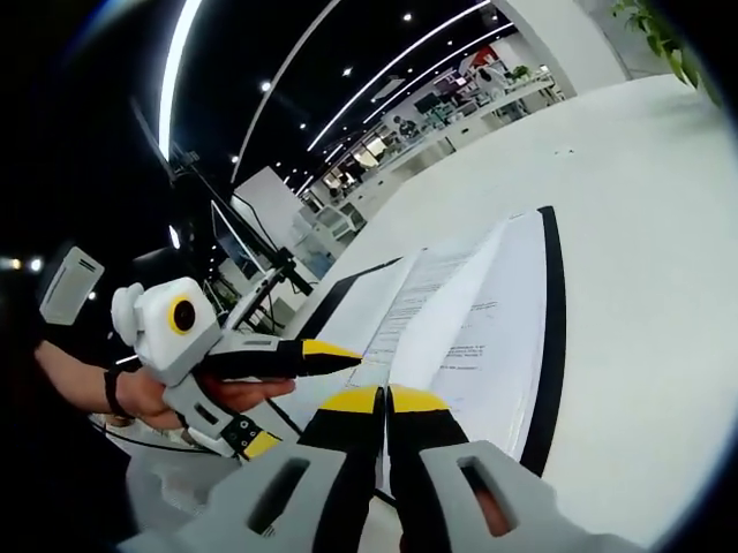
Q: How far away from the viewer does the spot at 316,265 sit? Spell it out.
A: Four hundred five centimetres
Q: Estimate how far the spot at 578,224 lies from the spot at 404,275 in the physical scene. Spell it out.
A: Twenty-four centimetres
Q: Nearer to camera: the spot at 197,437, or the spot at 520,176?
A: The spot at 197,437
